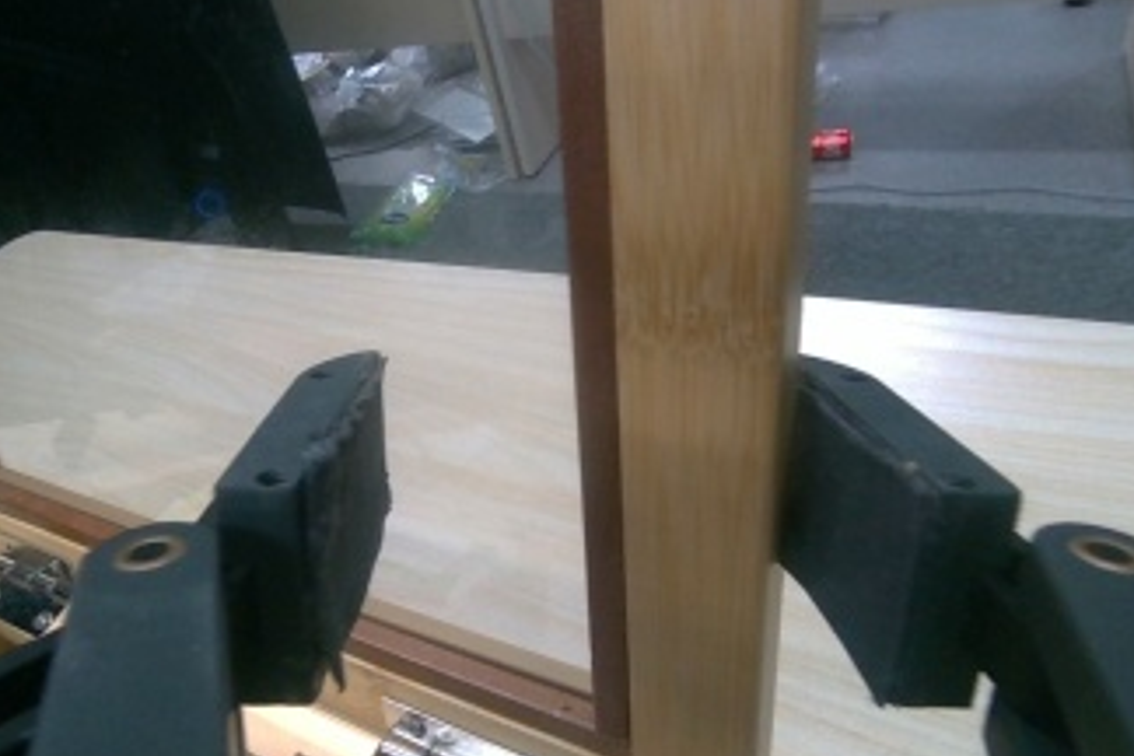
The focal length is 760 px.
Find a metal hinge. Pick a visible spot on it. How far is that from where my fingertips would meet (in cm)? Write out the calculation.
Where the fingertips would meet: at (566, 397), depth ≈ 11.2 cm
Metal hinge: at (19, 582), depth ≈ 19.7 cm
Ahead = object depth - fingertip depth = 19.7 - 11.2 = 8.5 cm
Right of the fingertips ≈ -13.6 cm
Down from the fingertips ≈ 5.3 cm
Distance = sqrt(ahead^2 + right^2 + down^2) = sqrt(8.5^2 + (-13.6)^2 + 5.3^2) = 16.9 cm
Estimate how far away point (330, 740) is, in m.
0.14
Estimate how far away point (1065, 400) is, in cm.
24.9
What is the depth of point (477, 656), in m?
0.13
